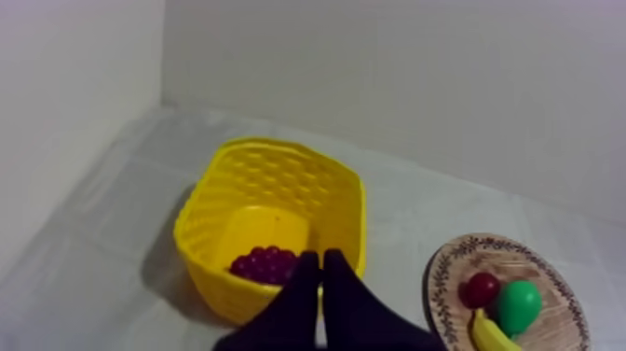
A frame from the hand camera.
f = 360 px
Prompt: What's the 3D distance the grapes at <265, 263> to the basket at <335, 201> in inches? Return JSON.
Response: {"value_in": 5.4}

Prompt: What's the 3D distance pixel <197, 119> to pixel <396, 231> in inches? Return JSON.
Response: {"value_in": 17.0}

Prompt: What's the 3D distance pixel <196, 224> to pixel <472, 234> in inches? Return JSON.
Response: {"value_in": 17.2}

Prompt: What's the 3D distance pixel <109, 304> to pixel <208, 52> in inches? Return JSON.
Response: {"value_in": 19.6}

